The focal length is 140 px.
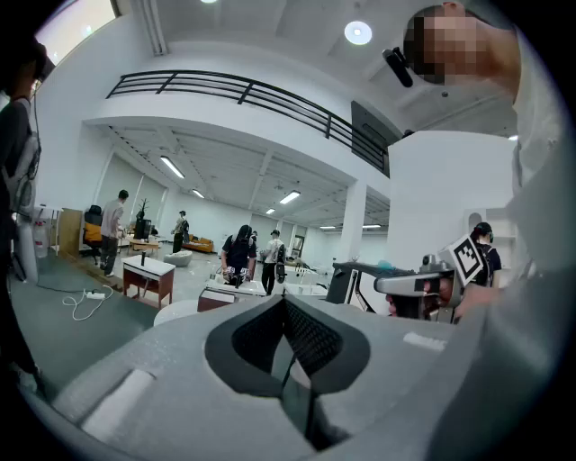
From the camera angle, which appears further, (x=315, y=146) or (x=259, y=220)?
(x=259, y=220)

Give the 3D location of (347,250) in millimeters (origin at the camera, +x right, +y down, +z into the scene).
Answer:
(974, 359, 1996)

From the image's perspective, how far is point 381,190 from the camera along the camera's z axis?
2.348m

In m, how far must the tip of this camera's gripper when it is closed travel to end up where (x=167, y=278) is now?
2.124

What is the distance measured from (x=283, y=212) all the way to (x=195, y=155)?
3562mm

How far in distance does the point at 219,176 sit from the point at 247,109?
264.2 cm

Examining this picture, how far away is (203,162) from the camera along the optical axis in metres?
2.985

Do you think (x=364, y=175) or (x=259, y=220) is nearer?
(x=364, y=175)

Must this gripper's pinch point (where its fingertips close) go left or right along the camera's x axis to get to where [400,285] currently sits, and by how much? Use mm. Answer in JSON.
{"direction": "right", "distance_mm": 151}

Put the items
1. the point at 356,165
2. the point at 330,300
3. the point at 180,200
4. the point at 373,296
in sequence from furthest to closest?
the point at 180,200, the point at 356,165, the point at 330,300, the point at 373,296

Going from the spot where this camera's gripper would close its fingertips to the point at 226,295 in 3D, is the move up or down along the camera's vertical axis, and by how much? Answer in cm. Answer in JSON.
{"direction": "down", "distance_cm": 38.2}

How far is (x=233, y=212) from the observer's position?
5.465 m

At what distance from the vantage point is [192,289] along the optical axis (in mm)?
2516

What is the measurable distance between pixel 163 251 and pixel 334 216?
6782mm

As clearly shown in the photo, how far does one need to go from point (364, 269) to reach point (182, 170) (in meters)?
5.230

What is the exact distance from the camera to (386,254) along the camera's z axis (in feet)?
7.515

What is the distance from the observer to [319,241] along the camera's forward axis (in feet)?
18.266

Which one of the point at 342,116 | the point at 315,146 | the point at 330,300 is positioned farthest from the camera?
the point at 342,116

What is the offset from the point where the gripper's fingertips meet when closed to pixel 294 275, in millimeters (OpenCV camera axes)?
(306, 1588, 4349)

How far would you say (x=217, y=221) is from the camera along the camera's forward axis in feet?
17.338

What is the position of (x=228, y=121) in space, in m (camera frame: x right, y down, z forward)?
(-0.771, -1.440, 1.470)

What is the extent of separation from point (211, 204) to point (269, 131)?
4.596m

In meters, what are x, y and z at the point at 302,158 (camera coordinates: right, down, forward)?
(0.263, -1.047, 1.920)

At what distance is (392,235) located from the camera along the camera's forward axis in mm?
2255

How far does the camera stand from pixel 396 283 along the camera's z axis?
6.02 inches

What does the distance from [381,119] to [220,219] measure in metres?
6.619

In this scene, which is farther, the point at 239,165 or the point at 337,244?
the point at 337,244
